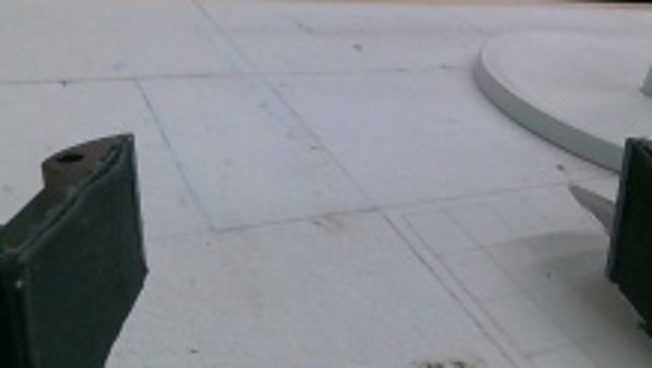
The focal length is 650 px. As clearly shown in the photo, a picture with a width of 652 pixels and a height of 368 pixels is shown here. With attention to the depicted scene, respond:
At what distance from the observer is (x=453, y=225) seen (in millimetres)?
247

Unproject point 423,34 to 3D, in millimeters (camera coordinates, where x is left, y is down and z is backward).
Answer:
(-68, -106, -453)

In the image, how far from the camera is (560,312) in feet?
0.700

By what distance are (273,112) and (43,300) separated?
242mm

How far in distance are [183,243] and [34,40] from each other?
0.618 feet

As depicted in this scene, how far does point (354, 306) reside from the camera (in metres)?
0.201

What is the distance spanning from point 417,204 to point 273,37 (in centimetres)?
18.5

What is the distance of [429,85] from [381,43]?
0.226ft

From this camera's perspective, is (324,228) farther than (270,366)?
Yes

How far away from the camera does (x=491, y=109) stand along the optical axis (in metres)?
0.352

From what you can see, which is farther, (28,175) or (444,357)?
(28,175)

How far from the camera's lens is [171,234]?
0.709ft

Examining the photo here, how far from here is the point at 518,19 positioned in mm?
526

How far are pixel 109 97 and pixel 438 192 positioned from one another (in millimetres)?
153

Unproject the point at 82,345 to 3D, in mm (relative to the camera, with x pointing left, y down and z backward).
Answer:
(29, 19, -78)

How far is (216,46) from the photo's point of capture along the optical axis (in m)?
0.369

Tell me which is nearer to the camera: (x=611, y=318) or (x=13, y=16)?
(x=611, y=318)

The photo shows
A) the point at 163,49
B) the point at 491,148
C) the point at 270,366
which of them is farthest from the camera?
the point at 163,49

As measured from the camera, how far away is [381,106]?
0.333 m

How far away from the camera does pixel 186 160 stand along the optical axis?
25.7cm

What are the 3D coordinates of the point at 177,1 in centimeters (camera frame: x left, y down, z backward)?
(10.0, -12.3, -43.0)

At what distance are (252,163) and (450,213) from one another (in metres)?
0.081

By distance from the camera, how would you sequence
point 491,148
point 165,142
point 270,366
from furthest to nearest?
point 491,148 > point 165,142 > point 270,366
